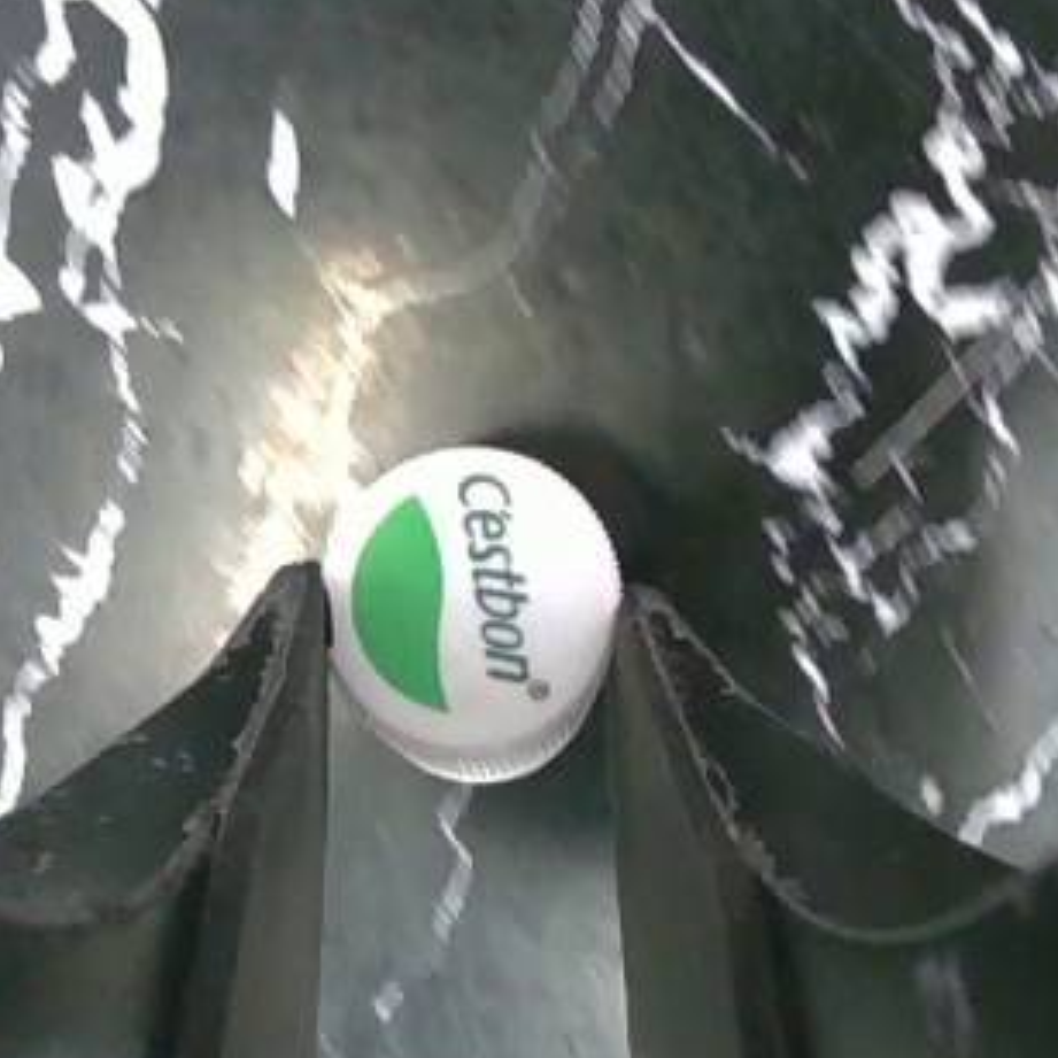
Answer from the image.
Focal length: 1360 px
Q: Looking at the Cestbon cap, how wide is it in centimetres?
A: 2.8 cm
Q: Report the depth value at the Cestbon cap. Use centimetres.
A: Its depth is about 13.5 cm.
